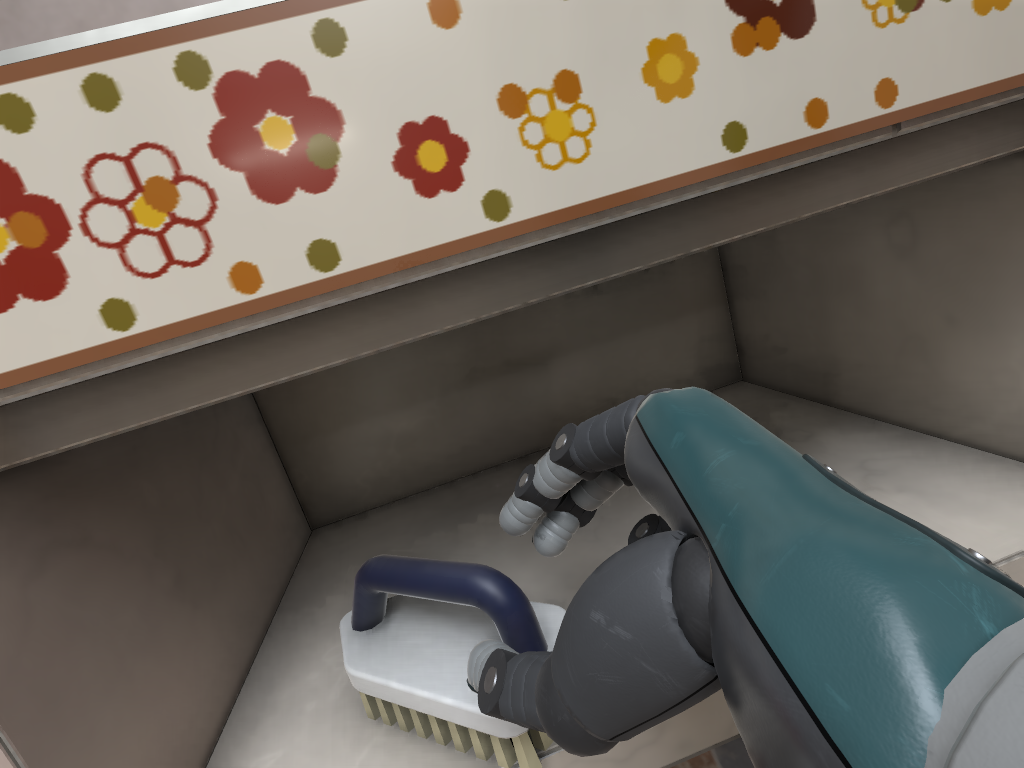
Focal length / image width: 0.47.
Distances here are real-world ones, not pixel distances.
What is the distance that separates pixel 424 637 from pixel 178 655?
12.2 centimetres

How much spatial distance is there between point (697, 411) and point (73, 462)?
25.2cm

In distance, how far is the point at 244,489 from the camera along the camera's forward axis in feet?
1.166

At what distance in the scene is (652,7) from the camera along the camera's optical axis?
14.4cm

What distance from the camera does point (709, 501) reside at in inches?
3.70

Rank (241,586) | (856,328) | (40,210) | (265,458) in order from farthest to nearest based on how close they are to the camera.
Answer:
(265,458) > (856,328) > (241,586) > (40,210)

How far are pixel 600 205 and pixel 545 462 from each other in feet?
0.296

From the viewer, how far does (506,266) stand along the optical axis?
182mm

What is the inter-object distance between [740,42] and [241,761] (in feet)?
1.127

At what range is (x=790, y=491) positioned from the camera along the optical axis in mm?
86

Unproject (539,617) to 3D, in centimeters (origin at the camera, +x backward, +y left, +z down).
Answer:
(-21.4, -1.2, 10.0)

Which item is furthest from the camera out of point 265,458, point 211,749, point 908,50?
point 265,458

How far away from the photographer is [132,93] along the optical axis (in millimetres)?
126

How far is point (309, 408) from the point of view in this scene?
43.2 centimetres

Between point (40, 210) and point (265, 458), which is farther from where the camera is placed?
point (265, 458)

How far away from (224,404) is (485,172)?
1.024 feet

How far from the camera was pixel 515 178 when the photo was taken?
0.479 feet

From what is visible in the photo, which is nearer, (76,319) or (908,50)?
(76,319)

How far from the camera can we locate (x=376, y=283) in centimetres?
14.7

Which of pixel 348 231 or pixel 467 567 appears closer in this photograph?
pixel 348 231

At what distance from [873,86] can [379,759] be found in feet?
1.009

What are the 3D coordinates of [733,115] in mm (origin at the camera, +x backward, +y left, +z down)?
(-154, -68, -83)

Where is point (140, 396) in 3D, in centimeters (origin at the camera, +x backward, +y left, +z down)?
(-16.9, 12.6, 0.4)
